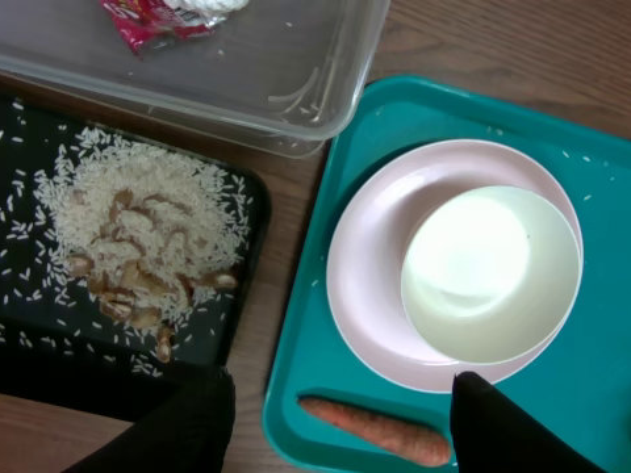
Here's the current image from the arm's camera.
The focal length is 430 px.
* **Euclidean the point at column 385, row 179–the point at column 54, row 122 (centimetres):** 22
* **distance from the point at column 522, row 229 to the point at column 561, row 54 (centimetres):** 13
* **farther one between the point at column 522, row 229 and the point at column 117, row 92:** point at column 522, row 229
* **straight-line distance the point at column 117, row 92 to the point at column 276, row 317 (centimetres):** 18
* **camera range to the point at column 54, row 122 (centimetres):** 29
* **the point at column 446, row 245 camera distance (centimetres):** 30
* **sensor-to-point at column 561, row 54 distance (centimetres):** 29
